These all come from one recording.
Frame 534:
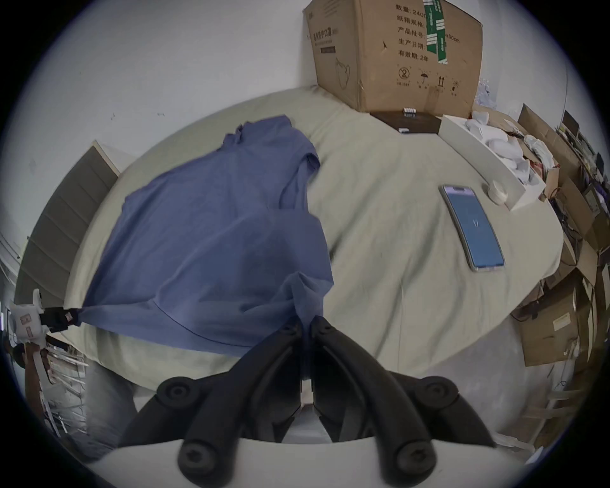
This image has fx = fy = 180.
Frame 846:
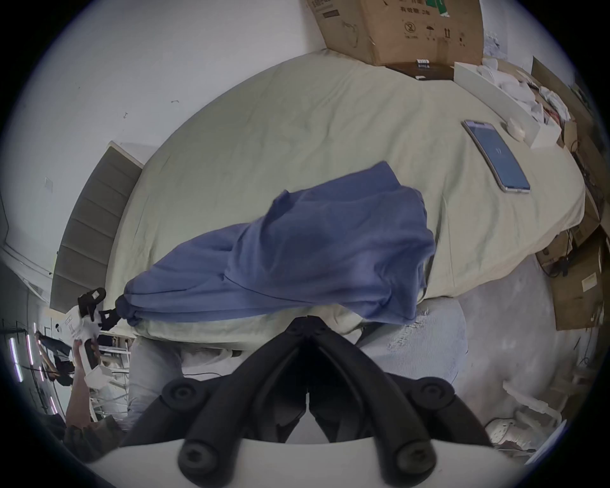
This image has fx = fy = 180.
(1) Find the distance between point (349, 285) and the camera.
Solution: Around 175 mm.
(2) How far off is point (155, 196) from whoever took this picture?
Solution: Around 483 mm.
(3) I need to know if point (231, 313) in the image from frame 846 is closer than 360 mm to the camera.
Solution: Yes.
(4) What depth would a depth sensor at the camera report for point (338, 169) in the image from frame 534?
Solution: Around 297 mm.
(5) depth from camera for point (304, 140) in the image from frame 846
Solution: Around 289 mm.
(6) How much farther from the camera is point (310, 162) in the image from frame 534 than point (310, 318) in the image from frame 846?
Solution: 198 mm.
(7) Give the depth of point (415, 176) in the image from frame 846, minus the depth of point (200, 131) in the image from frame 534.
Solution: -410 mm.
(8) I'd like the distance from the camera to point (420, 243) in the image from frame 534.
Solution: Around 202 mm.
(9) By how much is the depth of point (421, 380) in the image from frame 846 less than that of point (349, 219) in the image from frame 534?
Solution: 190 mm.
